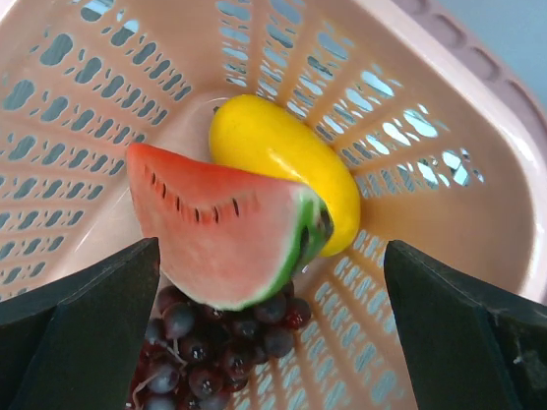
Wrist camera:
How much farther into the scene does point (102, 231) lie than point (231, 217)? Tell me briefly.
Something like 98 mm.
which one is more distant point (220, 257) or point (297, 248)
Answer in a sentence.
Point (220, 257) is the farther one.
Give me the direct distance from point (102, 231) to point (160, 211). Tell me briefly.
87 mm
